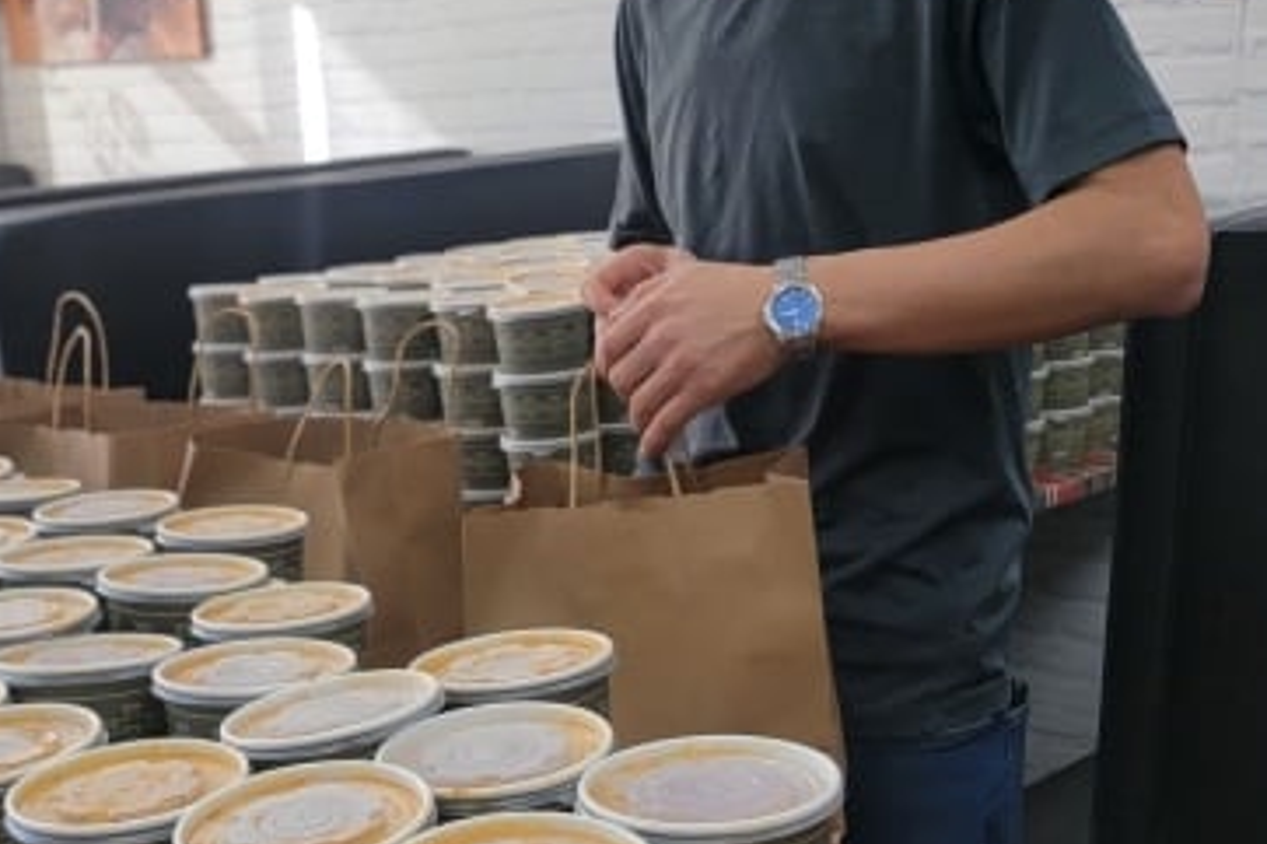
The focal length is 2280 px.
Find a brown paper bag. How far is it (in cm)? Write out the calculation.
Pixel: (673, 593)
Edge pixels: (470, 513), (834, 674)
Span in pixels = √((834 - 470)² + (674 - 513)²) = 398 px
Physical span ≈ 21.2 cm
Depth = focal length × physical span / span in pixels = 2280 × 21.2 / 398 = 121.4 cm
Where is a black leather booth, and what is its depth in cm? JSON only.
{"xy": [243, 243], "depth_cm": 279.5}
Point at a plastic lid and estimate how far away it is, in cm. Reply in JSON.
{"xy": [302, 821], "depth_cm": 95.3}
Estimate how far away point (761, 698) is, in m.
1.209
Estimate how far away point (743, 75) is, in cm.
140.8
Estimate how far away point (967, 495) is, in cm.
141.6
